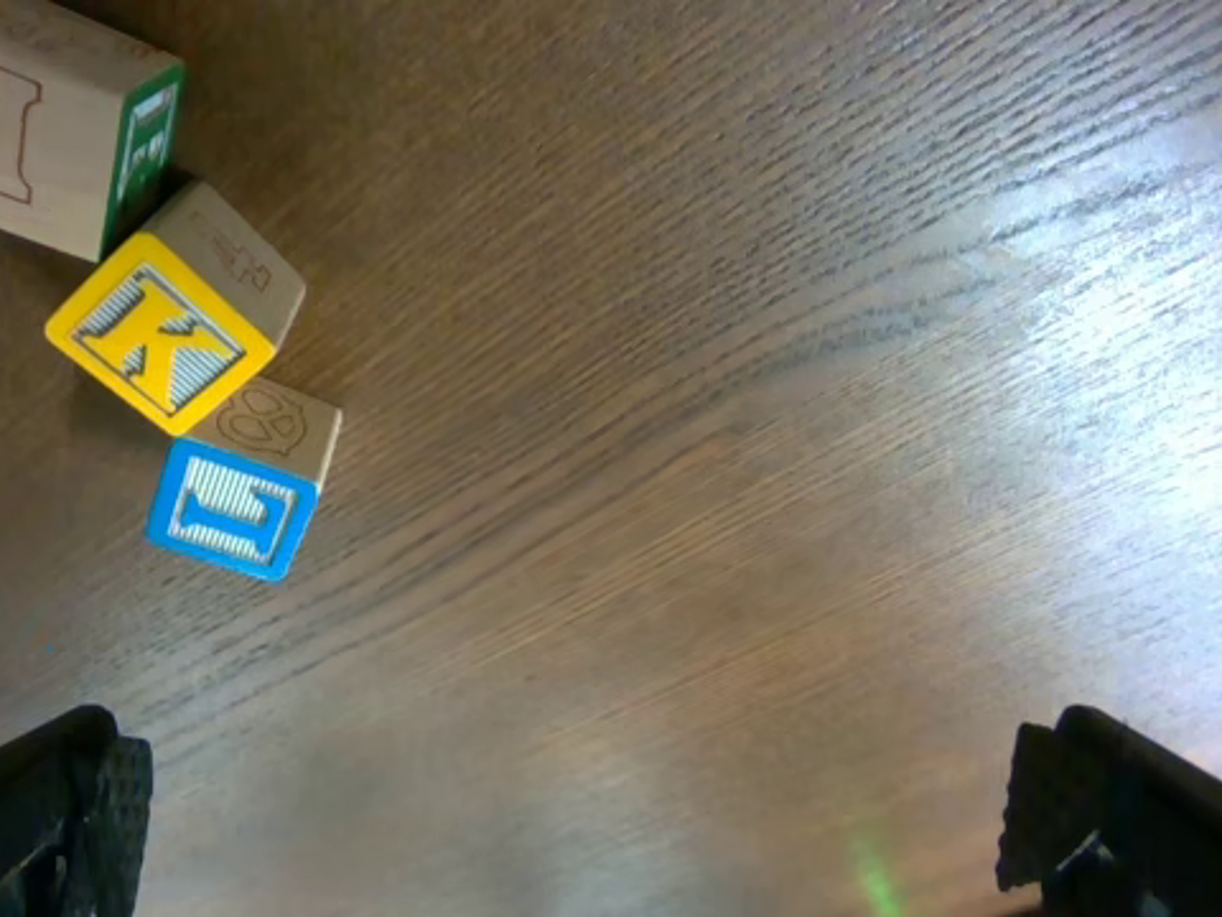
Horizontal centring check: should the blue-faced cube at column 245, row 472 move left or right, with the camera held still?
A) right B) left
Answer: A
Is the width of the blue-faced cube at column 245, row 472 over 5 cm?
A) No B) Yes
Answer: A
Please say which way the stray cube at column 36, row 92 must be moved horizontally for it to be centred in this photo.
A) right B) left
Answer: A
